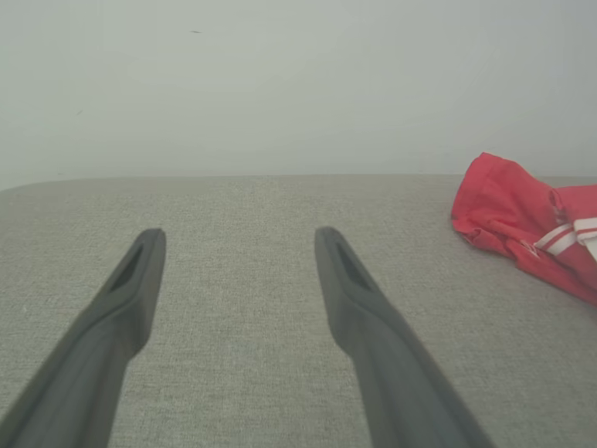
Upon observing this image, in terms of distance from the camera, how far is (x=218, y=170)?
653 millimetres

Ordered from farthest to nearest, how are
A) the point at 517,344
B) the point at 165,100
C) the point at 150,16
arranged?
the point at 165,100 → the point at 150,16 → the point at 517,344

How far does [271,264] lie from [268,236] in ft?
0.141

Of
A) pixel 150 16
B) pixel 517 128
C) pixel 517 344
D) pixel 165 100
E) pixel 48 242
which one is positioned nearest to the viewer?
pixel 517 344

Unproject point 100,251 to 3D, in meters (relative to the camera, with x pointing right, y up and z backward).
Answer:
(-0.179, -0.025, -0.320)

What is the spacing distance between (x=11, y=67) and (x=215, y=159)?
0.358 m

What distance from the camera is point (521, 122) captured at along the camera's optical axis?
653mm

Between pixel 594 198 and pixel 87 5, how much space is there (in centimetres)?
64.2

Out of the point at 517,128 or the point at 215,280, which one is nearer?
the point at 215,280

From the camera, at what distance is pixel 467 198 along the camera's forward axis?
1.195 feet

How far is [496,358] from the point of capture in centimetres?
25.0

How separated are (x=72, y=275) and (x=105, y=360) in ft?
0.895

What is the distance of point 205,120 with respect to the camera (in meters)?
0.606

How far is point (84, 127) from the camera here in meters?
0.596

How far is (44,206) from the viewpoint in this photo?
1.307 ft

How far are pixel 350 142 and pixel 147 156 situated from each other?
350 millimetres

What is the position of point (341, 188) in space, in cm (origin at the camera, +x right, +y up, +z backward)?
(4.9, 4.2, -45.2)

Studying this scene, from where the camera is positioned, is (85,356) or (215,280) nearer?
(85,356)

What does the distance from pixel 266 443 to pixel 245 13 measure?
54.3 cm

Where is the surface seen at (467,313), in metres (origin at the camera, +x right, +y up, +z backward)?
(0.117, -0.063, -0.280)

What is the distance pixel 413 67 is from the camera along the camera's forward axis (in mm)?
592

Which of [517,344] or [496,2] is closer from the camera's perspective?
[517,344]

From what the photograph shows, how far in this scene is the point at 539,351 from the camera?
256mm
